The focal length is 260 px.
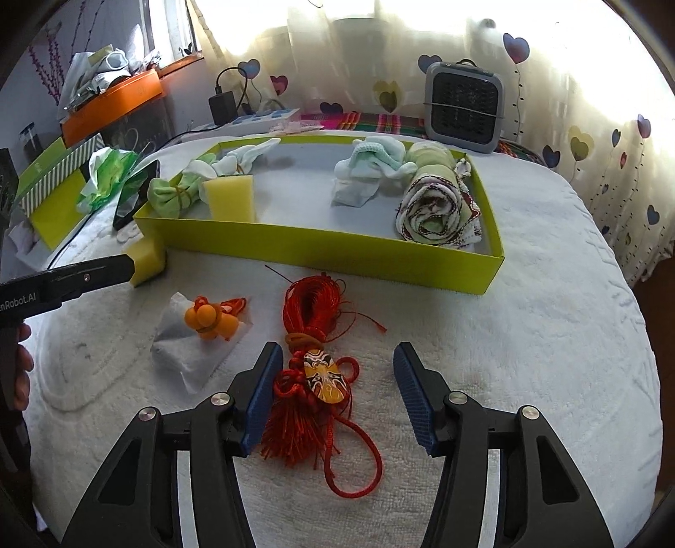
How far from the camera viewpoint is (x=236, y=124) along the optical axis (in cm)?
39.7

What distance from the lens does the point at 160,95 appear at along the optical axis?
40.7 centimetres

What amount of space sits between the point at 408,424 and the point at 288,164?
0.861 ft

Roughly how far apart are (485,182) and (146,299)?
333 millimetres

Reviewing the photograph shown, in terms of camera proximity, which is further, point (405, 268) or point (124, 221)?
point (124, 221)

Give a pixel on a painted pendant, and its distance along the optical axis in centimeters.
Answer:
(325, 375), 10.4 centimeters

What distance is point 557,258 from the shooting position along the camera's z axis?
0.161m

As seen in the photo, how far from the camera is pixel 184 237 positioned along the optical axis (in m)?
0.172

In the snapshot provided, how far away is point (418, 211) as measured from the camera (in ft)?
0.494

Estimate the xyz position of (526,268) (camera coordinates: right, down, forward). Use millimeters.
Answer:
(144, -11, 156)

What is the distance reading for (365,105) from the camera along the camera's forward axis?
42.4 cm

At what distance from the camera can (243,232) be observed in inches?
5.97

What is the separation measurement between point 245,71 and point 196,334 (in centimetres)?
50.7

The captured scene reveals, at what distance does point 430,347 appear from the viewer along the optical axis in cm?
12.8

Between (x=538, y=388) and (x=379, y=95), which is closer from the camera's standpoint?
(x=538, y=388)

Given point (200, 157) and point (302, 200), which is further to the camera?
point (200, 157)

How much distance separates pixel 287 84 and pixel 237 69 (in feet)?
0.372

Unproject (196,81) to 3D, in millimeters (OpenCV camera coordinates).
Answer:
(-333, -484, 411)
